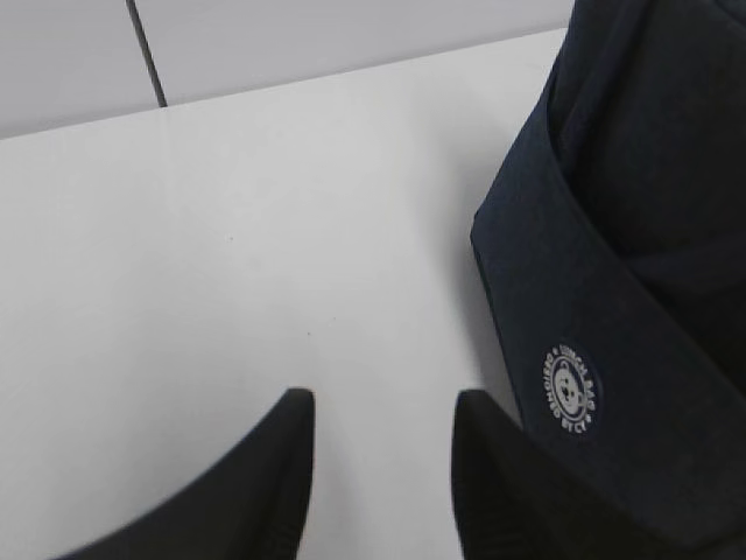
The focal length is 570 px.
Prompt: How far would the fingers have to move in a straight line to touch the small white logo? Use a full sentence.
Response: Measured from the fingertips, the small white logo is 6 inches away.

